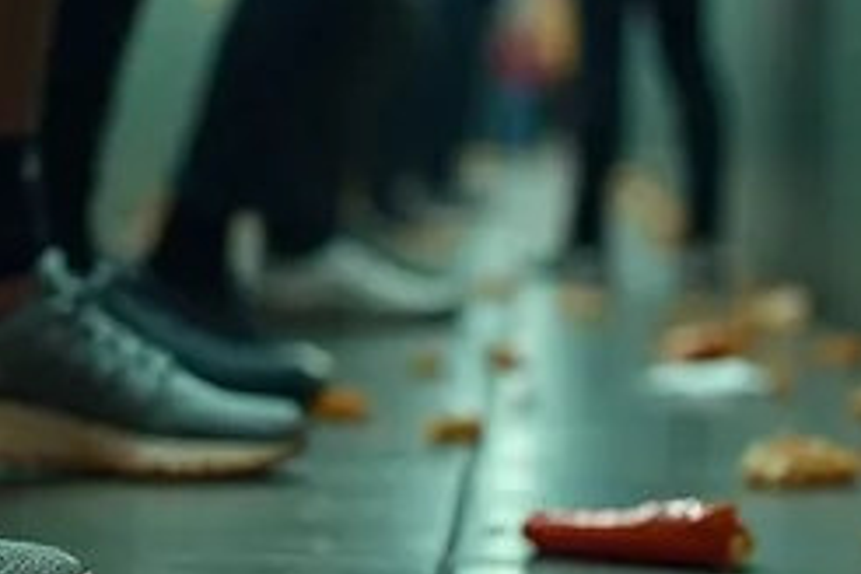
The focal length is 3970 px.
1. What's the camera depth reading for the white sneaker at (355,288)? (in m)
4.00
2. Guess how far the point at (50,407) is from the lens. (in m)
2.31
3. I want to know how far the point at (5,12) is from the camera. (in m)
2.27
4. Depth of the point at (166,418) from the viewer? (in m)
2.35
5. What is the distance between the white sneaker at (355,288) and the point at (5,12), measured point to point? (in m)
1.77
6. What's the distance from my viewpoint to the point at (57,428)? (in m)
2.31
